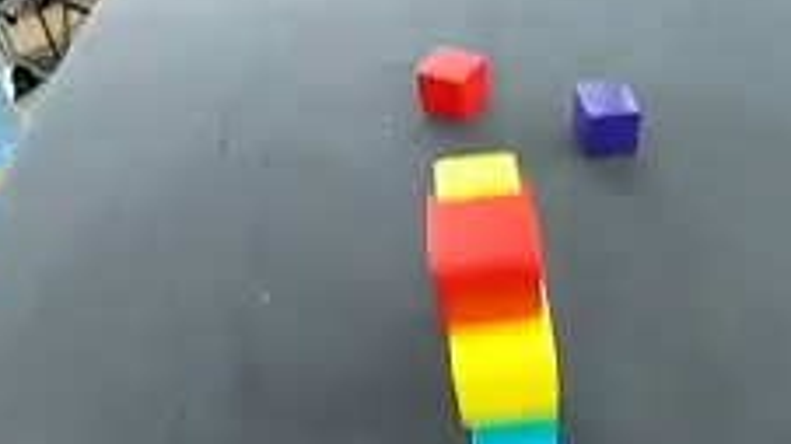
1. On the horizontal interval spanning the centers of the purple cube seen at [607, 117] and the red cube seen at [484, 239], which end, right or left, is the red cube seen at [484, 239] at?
left
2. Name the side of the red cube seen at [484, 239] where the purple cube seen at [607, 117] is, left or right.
right
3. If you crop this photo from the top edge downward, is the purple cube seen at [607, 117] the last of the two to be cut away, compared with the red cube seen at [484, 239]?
no
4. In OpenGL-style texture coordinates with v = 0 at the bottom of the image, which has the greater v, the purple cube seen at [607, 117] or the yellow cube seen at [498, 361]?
the purple cube
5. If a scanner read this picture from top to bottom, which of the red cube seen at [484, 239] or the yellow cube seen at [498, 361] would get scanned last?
the yellow cube
